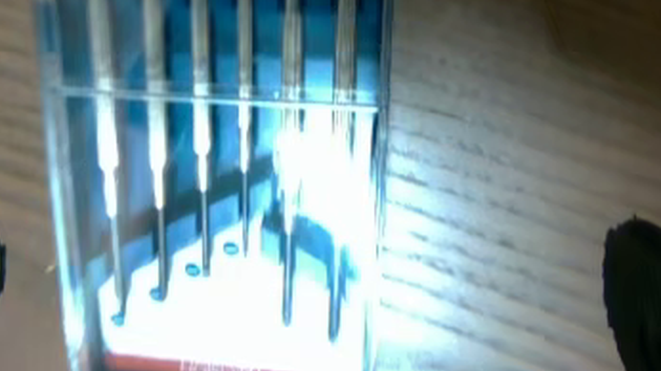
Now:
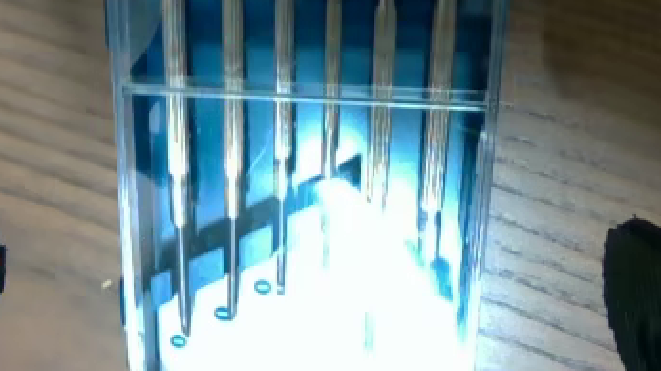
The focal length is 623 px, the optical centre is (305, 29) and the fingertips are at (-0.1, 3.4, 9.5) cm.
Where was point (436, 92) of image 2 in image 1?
[340, 93]
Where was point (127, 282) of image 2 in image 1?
[62, 266]
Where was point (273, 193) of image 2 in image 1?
[195, 185]
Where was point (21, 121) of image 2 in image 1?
out of view
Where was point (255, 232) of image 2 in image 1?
[180, 219]
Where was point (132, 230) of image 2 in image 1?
[66, 219]
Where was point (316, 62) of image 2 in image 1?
[231, 64]
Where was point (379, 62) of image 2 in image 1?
[288, 63]
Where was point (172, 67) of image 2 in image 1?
[99, 71]
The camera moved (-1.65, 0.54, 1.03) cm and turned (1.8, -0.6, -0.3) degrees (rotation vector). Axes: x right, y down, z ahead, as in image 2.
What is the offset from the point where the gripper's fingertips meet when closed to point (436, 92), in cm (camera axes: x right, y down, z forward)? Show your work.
Same point in image 1: (340, 93)
Lens distortion: small
With the camera's turn undone = (340, 93) rotated by (-1.8, 0.6, 0.3) degrees = (346, 113)
Disparity in x = 346 − 436 = -90 px
Pixels from centre = 346 − 305 = 41 px
Depth = (focal length × move right − pixels from centre × move ahead) / disparity = (623 × (-1.65) − 41 × 1.03) / (-90) = (-1027.95 − 42.23) / (-90) = -1070.18 / (-90) = 11.9 cm
Right of the camera = (x − centre x) × depth / focal length = (436 − 305) × 11.9 / 623 = 2.5 cm
Down from the camera = (y − centre y) × depth / focal length = (92 − 29) × 11.9 / 623 = 1.2 cm
Offset = (right, down, depth) − fingertips = (2.5, 1.2, 11.9) − (-0.1, 3.4, 9.5) = (2.6, -2.2, 2.4) cm
Would the fingertips close on that exact spot? no
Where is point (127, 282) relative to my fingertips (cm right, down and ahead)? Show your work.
Same point in image 1: (62, 266)
Lens distortion: small
With the camera's turn undone = (62, 266) rotated by (-1.8, 0.6, 0.3) degrees = (65, 286)
Disparity in x = 65 − 127 = -62 px
Pixels from centre = 65 − 305 = -240 px
Depth = (focal length × move right − pixels from centre × move ahead) / disparity = (623 × (-1.65) − (-240) × 1.03) / (-62) = (-1027.95 − (-247.2)) / (-62) = -780.75 / (-62) = 12.6 cm
Right of the camera = (x − centre x) × depth / focal length = (127 − 305) × 12.6 / 623 = -3.6 cm
Down from the camera = (y − centre y) × depth / focal length = (282 − 29) × 12.6 / 623 = 5.1 cm
Offset = (right, down, depth) − fingertips = (-3.6, 5.1, 12.6) − (-0.1, 3.4, 9.5) = (-3.5, 1.7, 3.1) cm
Would the fingertips close on that exact spot? no
